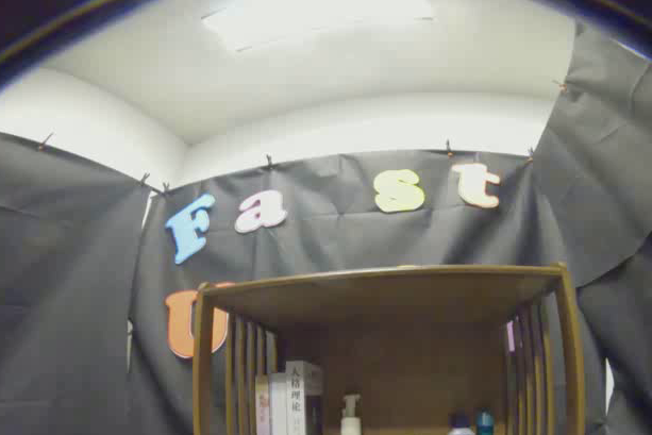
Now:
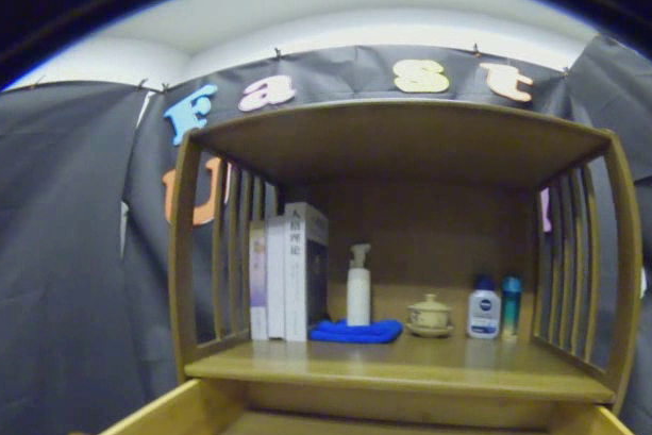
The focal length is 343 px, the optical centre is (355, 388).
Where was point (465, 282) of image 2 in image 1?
[444, 421]
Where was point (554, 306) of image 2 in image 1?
[521, 433]
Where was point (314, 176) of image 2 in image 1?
[307, 325]
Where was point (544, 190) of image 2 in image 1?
[508, 323]
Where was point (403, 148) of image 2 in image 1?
[384, 305]
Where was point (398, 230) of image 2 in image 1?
[382, 375]
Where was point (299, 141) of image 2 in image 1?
[294, 303]
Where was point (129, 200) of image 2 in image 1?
[134, 319]
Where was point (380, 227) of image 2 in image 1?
[367, 370]
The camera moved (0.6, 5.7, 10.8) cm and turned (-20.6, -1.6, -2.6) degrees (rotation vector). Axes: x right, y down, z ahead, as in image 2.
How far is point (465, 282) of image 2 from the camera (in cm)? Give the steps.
In image 1: (444, 421)
Lens distortion: too large to triangulate
Depth by eye: about 62.2 cm
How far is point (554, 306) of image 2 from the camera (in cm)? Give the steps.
In image 1: (521, 433)
Lens distortion: too large to triangulate
Depth by eye: about 50.3 cm
